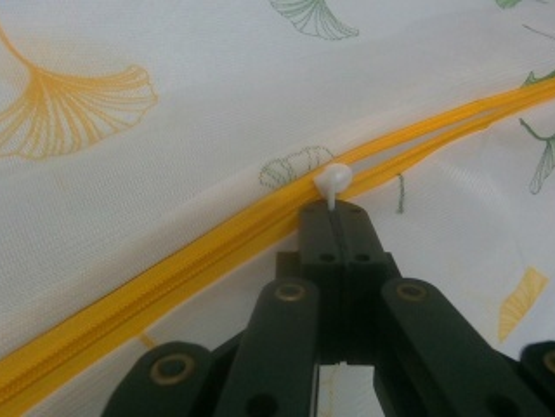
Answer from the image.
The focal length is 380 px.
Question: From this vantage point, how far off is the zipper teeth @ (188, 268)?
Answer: 3.9 in

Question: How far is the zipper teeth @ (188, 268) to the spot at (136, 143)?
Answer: 1.5 in

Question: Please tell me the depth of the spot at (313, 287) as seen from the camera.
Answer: 2.8 in

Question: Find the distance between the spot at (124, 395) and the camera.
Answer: 2.1 in

